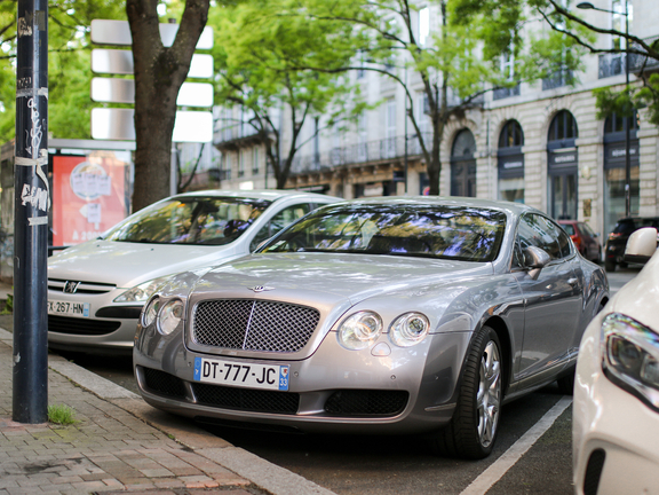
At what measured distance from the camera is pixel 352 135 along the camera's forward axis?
150 ft

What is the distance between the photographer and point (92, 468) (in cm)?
370

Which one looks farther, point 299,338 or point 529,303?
point 529,303

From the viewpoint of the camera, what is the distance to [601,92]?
23848mm

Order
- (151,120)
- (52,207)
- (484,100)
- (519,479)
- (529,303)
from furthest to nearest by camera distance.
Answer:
(484,100) > (52,207) > (151,120) > (529,303) > (519,479)

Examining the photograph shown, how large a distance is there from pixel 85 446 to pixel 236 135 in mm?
55712

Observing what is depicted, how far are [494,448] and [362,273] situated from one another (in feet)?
4.10

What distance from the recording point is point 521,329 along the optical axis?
5015 millimetres

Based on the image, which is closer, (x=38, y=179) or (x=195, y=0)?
(x=38, y=179)

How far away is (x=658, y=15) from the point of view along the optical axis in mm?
29545

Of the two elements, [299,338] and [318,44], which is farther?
[318,44]

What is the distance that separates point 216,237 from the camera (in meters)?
7.97

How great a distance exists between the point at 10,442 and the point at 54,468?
20.9 inches

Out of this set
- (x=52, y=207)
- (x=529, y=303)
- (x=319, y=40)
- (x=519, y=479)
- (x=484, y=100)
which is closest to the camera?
(x=519, y=479)

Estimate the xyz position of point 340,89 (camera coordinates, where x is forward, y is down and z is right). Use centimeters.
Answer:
(3519, -648, 45)

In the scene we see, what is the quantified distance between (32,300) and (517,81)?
26939mm

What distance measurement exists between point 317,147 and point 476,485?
45799mm

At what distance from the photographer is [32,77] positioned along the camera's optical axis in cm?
452

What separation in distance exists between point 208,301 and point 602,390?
2.35 m

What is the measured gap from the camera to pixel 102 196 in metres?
14.8

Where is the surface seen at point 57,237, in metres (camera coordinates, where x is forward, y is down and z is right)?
(14.61, -0.17, -4.65)

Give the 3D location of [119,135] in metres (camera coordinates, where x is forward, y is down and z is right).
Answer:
(12.76, -1.67, -3.14)

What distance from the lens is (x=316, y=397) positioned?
4.08 m
